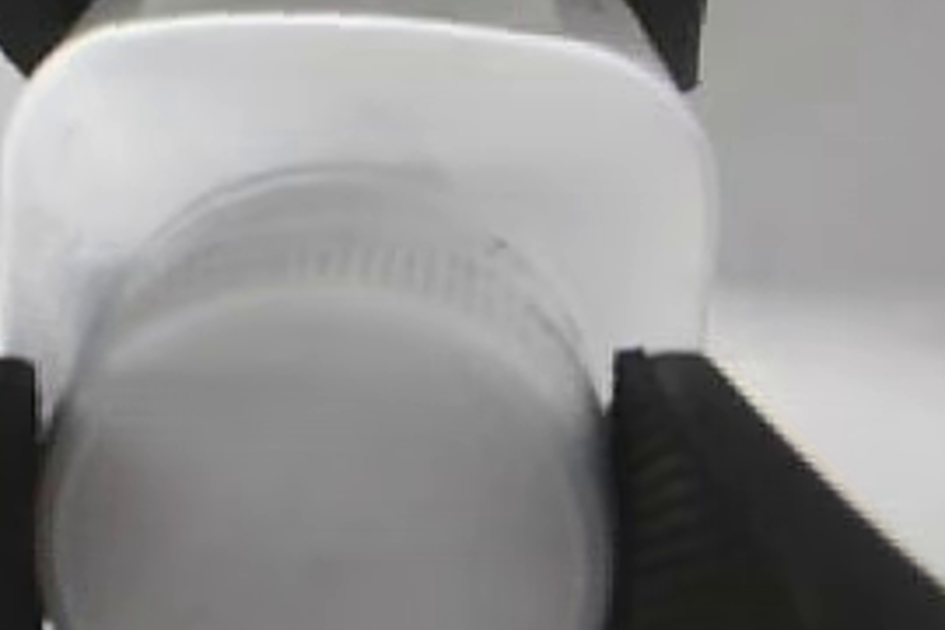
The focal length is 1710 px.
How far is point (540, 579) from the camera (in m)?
0.11
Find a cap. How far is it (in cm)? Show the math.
Location: (323, 547)
Opposite edges: (47, 490), (600, 490)
Size in the image = 600 - 47 = 553 px
Actual size ≈ 3.5 cm
Depth = focal length · actual size / size in the image = 1710 · 3.5 / 553 = 10.8 cm
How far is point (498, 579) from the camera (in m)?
0.11
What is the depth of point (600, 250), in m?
0.13
